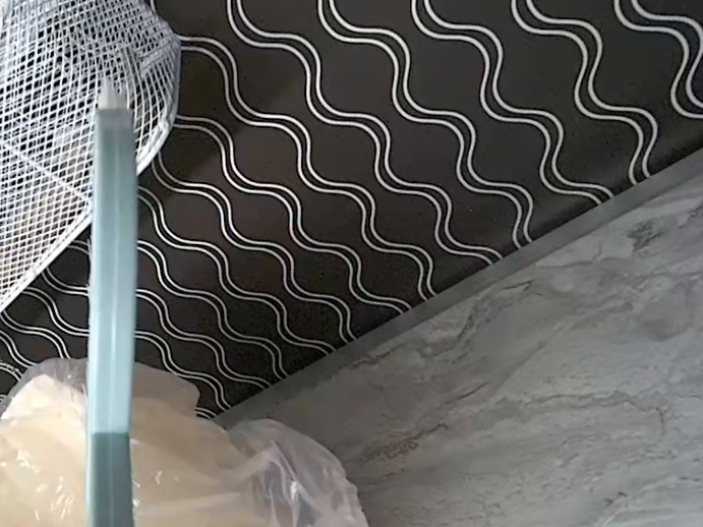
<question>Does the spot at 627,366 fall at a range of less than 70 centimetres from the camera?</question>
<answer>yes</answer>
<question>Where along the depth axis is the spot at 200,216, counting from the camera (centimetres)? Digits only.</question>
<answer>58.6</answer>
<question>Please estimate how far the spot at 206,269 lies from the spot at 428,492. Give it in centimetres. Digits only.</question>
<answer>25.9</answer>
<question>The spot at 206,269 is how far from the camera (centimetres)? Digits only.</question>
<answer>62.4</answer>
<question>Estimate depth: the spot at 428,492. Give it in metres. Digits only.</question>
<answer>0.530</answer>
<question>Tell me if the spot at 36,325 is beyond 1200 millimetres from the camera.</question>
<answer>no</answer>
